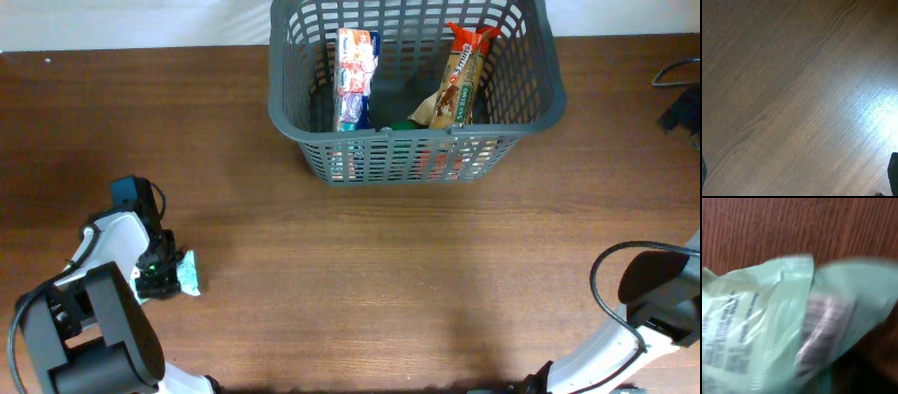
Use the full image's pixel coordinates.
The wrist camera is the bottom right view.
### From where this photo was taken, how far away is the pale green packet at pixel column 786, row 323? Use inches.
2.1 inches from the camera.

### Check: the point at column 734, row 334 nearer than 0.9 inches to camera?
no

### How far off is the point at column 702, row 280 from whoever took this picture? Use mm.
It's roughly 65 millimetres from the lens.

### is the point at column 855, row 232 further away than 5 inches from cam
no

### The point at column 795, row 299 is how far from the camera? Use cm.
Around 5.6 centimetres.

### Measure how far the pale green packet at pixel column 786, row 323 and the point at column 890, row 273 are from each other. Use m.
It's about 0.040 metres.

